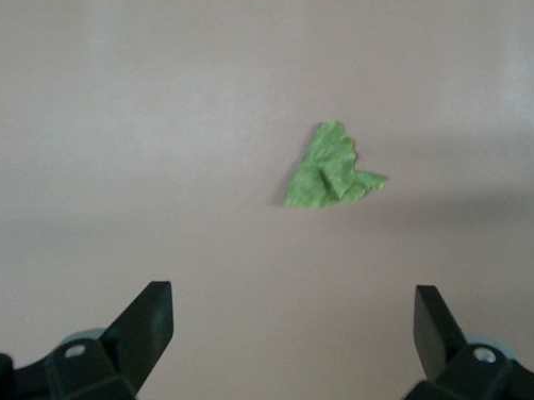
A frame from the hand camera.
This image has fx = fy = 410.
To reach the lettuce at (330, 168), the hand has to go right.
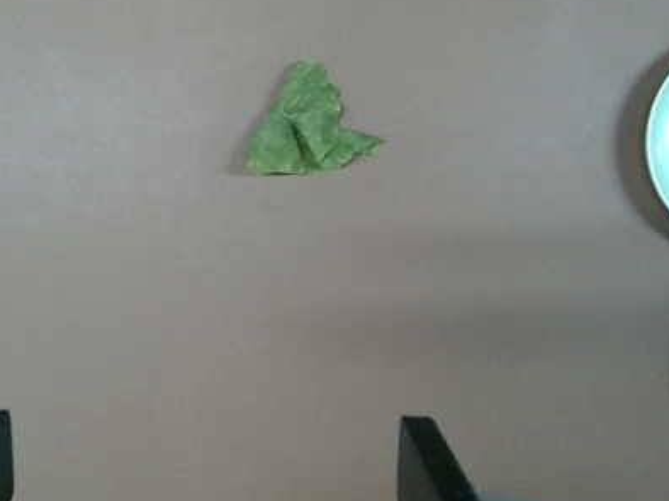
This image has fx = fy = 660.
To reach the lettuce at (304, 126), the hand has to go right.
